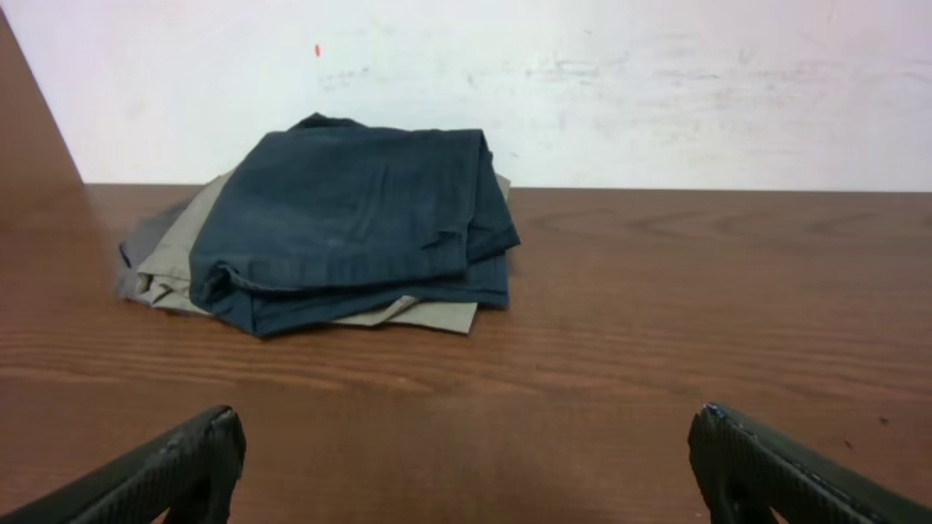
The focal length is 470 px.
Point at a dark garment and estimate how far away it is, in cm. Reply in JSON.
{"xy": [360, 219], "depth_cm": 39.0}
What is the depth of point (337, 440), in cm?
28.5
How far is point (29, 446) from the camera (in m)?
0.281
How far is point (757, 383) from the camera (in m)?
0.323
